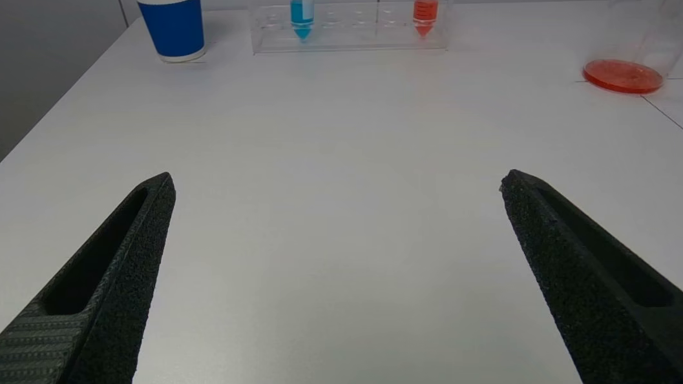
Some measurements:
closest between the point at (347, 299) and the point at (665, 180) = the point at (347, 299)
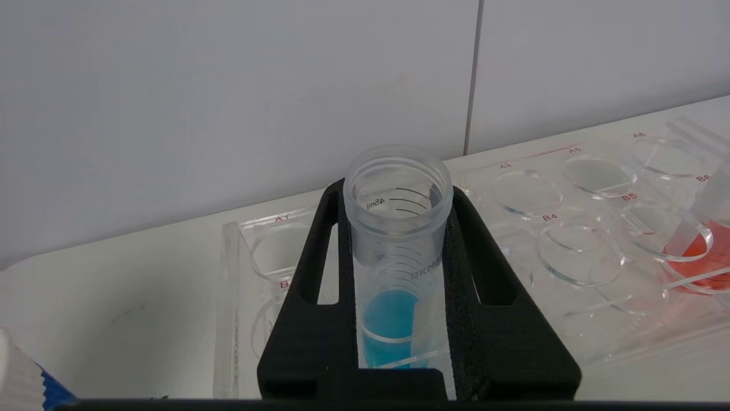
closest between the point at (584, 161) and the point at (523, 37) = the point at (584, 161)
